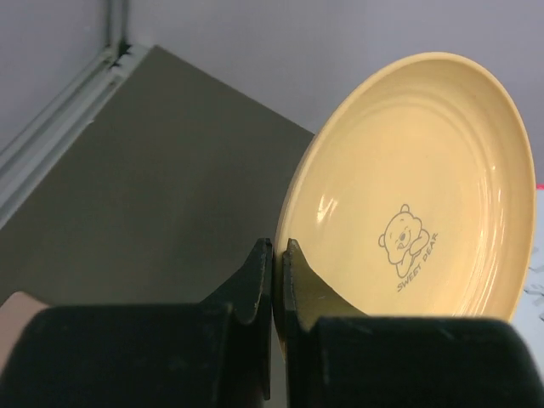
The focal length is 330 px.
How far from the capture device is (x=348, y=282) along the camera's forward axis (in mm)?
175

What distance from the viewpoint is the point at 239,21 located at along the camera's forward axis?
0.43 m

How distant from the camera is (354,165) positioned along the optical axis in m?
0.17

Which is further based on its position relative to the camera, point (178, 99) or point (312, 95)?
point (312, 95)

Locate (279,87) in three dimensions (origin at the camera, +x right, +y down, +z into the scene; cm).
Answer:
(0.4, -17.4, 49.2)

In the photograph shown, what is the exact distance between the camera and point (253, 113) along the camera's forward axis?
0.51 metres

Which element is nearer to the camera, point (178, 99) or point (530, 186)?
point (530, 186)

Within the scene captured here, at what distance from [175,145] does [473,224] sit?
0.34 meters

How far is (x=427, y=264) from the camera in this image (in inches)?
8.09

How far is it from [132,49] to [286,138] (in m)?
0.26

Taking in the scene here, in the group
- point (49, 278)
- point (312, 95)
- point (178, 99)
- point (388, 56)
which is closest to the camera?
point (49, 278)

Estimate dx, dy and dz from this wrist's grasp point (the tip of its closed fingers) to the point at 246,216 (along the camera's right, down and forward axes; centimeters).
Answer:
(-4.0, -0.4, 27.5)

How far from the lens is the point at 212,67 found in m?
0.49

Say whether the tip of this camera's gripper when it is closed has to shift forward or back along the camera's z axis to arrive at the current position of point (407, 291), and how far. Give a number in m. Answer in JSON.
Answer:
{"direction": "forward", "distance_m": 0.051}

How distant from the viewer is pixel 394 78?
153mm

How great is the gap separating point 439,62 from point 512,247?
5.63 inches

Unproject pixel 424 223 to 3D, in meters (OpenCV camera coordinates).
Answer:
(0.089, 0.012, 0.199)

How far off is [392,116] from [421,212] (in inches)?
2.46

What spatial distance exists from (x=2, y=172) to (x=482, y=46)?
21.41 inches

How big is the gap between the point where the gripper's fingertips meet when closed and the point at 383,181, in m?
0.07

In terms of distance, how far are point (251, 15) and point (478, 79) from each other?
0.33 m

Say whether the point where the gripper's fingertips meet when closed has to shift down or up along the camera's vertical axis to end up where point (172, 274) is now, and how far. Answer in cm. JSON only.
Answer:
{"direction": "down", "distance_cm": 5.6}

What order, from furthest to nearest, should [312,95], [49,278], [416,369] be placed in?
[312,95] > [49,278] > [416,369]

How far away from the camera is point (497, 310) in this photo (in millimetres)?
220

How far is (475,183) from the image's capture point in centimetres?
21.6

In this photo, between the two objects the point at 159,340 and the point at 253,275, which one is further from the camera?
the point at 253,275

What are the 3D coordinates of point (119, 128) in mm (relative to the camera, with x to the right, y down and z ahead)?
(-191, -92, 402)
